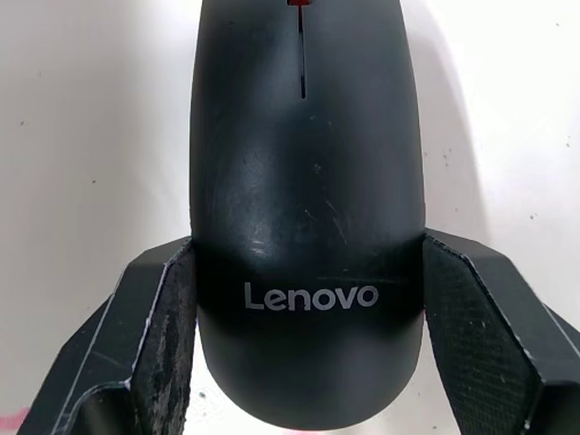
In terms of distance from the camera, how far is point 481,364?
0.068 meters

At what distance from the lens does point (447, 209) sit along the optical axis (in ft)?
0.424

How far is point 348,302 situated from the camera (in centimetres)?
8.5

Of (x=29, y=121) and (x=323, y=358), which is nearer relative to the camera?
(x=323, y=358)

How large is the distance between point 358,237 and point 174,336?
0.039 m

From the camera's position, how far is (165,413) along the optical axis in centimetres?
6.5

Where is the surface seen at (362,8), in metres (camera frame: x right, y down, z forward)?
(0.017, -0.049, 0.104)

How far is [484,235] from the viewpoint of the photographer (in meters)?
0.127

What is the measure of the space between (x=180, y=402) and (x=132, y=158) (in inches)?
3.19

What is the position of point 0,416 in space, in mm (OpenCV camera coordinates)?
(-82, 57, 119)

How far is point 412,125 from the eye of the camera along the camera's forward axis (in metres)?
0.104

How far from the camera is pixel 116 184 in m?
0.131

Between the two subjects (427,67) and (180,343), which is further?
(427,67)

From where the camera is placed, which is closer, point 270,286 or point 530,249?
point 270,286

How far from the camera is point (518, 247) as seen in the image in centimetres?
12.7

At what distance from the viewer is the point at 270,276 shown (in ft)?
0.281

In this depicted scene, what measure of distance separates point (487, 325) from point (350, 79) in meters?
0.056

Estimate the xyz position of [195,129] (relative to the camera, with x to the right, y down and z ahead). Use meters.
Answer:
(-0.022, -0.021, 0.103)

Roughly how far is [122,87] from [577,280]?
0.144 m
